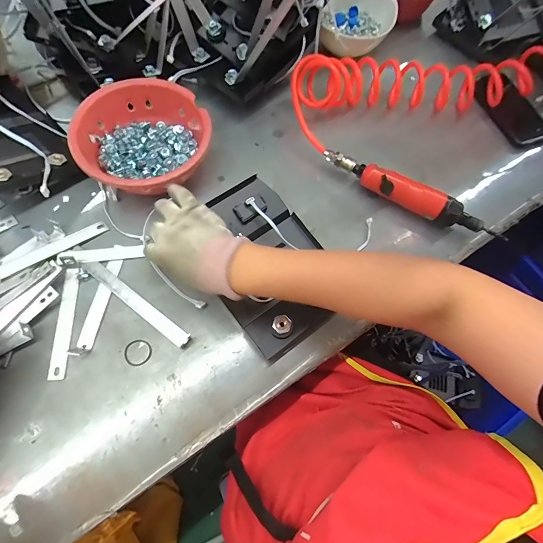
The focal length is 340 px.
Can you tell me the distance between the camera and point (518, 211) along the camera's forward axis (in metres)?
0.51

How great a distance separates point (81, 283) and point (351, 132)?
497mm

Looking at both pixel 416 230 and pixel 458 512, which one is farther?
pixel 416 230

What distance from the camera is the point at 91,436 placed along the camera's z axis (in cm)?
37.5

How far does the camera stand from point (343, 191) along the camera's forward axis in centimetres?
52.2

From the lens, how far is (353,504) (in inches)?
11.44

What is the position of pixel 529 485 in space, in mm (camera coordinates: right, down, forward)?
(184, 152, 242)

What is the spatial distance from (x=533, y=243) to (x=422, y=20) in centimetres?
68.6

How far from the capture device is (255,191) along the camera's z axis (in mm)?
461

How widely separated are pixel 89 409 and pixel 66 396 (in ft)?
0.10

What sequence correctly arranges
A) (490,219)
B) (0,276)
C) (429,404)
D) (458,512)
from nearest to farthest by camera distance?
1. (458,512)
2. (0,276)
3. (429,404)
4. (490,219)

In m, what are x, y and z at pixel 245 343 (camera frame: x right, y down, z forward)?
(-0.033, 0.090, 0.424)

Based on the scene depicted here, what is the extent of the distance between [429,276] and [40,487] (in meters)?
0.45

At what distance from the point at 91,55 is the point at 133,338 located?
44.7 centimetres

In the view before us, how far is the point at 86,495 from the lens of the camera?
35.6 centimetres

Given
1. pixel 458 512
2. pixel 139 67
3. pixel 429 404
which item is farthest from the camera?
pixel 139 67

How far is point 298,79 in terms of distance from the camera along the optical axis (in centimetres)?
55.2

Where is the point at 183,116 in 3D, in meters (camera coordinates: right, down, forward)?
(-0.131, -0.231, 0.505)

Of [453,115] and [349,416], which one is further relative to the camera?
[453,115]

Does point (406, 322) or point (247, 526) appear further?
point (247, 526)

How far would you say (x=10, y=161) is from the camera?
1.541ft

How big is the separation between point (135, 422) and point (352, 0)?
2.600 feet

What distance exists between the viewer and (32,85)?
1.823 ft
